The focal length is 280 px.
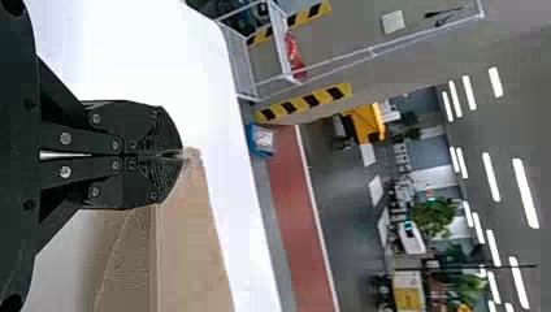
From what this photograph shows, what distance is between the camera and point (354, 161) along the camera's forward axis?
5518mm

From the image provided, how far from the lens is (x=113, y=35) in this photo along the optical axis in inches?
13.95

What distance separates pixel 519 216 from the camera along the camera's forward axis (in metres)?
5.486

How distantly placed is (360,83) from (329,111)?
22.87 inches

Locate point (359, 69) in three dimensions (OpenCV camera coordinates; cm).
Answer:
(57.3, -58.4, 192.3)

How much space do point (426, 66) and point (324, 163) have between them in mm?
2173

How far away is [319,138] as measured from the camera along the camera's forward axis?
3.858 meters

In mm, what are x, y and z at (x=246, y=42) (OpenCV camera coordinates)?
(-240, -920, 2294)

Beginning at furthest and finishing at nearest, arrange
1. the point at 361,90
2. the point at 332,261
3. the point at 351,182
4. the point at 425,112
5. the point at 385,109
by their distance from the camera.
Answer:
the point at 425,112, the point at 385,109, the point at 351,182, the point at 332,261, the point at 361,90

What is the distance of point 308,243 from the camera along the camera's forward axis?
2.799 meters

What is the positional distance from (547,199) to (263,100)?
184.05 inches

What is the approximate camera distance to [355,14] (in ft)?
6.313

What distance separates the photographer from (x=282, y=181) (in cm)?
259.8

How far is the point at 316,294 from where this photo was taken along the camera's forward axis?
269.8 cm

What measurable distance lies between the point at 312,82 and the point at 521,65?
3.793 meters

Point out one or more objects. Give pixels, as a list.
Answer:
- towel (192,241)

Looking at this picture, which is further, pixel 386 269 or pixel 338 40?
pixel 386 269

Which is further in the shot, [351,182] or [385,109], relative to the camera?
[385,109]
